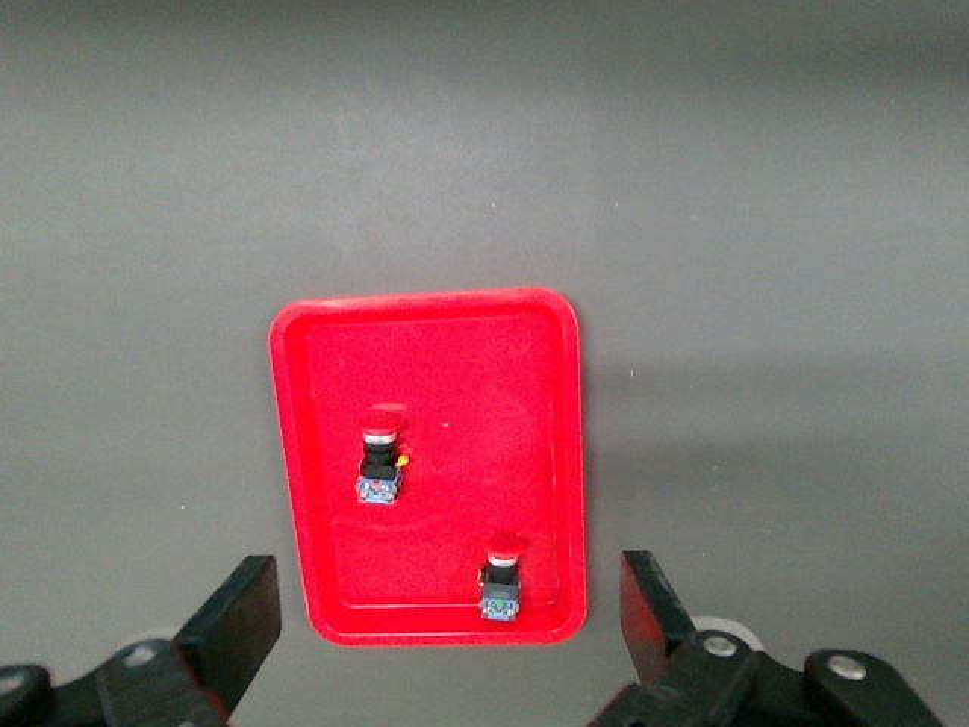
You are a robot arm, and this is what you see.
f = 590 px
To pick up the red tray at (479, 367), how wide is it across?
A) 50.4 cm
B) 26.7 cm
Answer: B
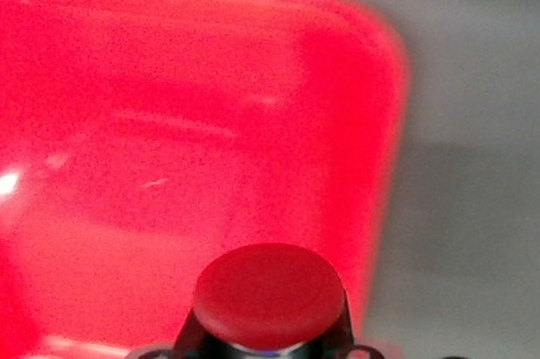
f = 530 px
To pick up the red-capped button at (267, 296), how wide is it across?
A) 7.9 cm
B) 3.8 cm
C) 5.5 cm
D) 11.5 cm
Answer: B
